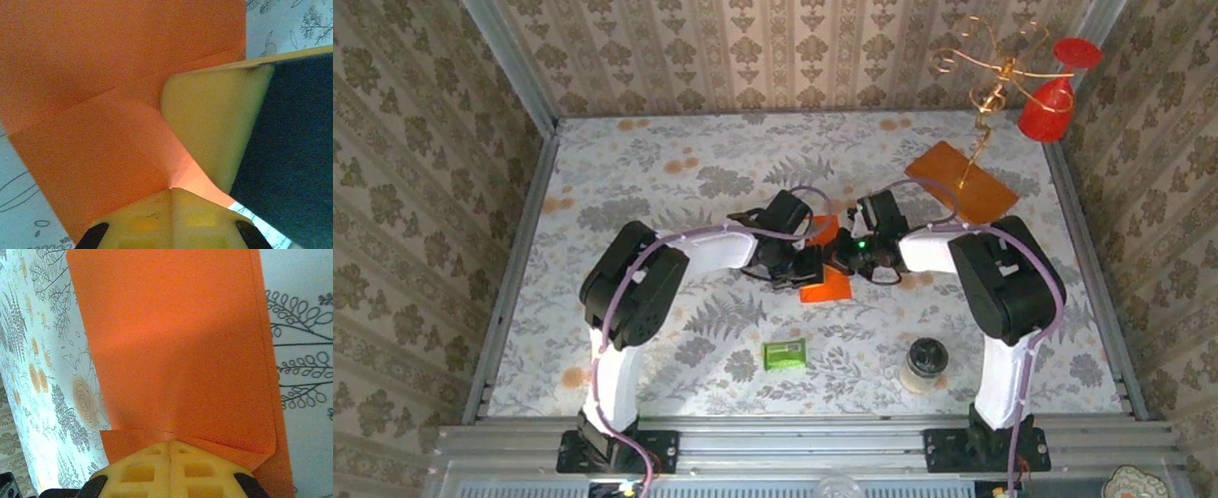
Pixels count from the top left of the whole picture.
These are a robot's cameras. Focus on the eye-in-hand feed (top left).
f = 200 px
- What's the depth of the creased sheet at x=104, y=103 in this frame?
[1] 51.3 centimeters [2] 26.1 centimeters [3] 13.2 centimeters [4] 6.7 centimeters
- [4]
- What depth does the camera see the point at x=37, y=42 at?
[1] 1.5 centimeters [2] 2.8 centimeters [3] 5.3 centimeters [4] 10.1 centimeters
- [3]
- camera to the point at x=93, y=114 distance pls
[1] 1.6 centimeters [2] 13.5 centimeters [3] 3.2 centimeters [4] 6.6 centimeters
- [4]
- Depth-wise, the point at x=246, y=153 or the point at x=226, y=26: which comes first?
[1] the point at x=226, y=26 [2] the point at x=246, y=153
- [2]
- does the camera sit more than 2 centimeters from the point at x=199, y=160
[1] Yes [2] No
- [1]
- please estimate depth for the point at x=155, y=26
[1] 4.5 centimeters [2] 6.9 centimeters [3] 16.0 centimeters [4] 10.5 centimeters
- [2]
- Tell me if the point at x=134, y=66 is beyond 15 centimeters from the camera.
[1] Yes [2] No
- [2]
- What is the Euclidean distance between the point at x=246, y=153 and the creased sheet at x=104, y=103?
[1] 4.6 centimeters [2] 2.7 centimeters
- [1]
